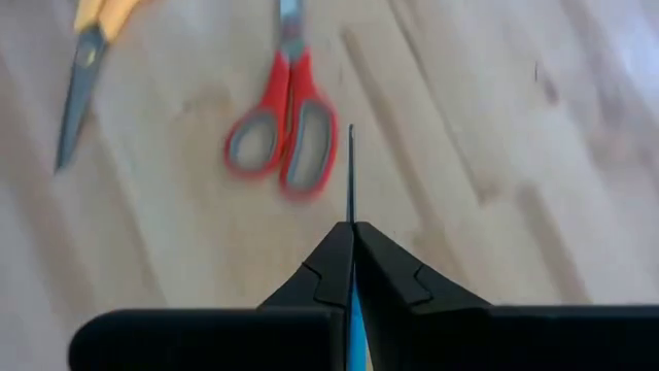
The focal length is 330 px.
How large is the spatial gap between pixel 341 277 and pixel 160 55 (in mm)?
231

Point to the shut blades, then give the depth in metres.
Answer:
(350, 175), 0.232 metres

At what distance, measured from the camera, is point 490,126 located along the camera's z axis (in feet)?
0.782

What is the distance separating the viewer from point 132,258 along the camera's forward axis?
0.223 meters

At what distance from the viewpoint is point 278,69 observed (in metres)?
0.228

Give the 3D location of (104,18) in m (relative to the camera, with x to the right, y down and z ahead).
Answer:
(-0.152, -0.112, 0.226)

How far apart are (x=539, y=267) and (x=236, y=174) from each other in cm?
22.0

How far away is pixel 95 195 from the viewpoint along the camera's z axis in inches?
8.84

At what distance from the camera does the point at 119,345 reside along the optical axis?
0.117 ft

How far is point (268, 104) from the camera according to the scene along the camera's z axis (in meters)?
0.226

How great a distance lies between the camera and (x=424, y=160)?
23.5 centimetres

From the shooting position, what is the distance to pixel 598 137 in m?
0.241

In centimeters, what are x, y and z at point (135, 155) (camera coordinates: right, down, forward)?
(-13.1, -1.9, 22.7)

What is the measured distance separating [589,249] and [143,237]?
31.0 cm

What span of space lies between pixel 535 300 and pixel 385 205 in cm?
12.4
